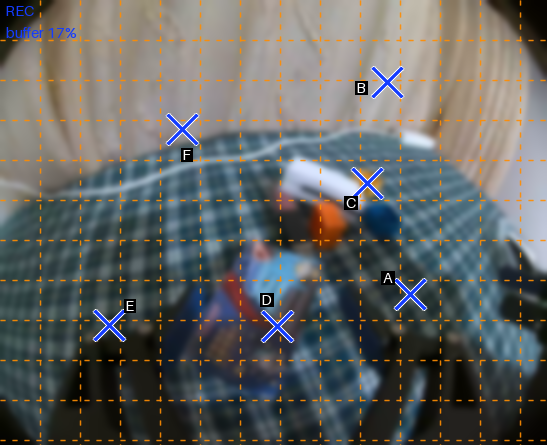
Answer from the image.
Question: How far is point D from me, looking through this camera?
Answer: Around 0.110 meters.

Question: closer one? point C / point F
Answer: Pretty sure it's point C.

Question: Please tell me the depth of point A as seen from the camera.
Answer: It's roughly 0.154 meters from the lens.

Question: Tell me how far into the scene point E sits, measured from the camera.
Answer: I'd say 0.119 meters.

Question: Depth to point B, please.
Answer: Estimated at 0.324 meters.

